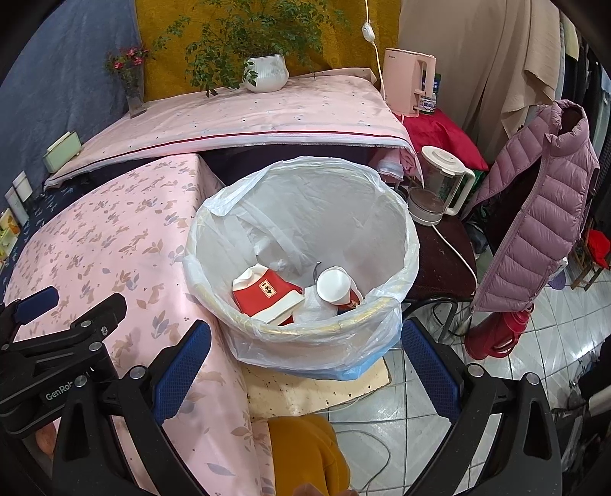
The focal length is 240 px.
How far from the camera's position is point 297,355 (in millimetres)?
197

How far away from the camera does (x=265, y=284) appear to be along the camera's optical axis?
1.082 feet

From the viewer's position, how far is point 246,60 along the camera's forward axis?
0.540 m

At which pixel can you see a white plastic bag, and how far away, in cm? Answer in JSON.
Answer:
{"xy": [386, 237], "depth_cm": 29.8}

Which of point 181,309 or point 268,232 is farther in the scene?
point 268,232

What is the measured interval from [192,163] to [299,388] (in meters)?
0.460

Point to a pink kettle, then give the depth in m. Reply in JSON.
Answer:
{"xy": [411, 82], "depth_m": 0.547}

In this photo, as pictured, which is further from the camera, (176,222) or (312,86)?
(312,86)

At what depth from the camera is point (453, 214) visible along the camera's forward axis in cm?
63.8

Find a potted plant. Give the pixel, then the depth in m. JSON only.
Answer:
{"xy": [265, 73], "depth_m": 0.589}

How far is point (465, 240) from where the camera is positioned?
62.0cm

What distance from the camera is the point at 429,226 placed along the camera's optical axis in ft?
2.122

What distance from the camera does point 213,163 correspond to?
0.576 m

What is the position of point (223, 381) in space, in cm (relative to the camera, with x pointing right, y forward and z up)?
(-6.9, 16.7, -10.3)

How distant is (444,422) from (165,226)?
3.536 feet

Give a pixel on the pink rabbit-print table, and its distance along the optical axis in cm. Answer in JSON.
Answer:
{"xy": [107, 237], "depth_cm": 27.2}

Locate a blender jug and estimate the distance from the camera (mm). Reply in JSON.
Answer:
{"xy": [439, 187], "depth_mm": 556}

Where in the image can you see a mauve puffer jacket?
(535, 198)

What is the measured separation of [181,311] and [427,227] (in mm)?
674

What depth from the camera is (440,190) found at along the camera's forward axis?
0.563m

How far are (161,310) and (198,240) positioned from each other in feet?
0.277

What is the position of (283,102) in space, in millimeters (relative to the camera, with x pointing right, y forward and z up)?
(-64, 539, 417)

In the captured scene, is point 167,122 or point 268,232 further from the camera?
point 167,122
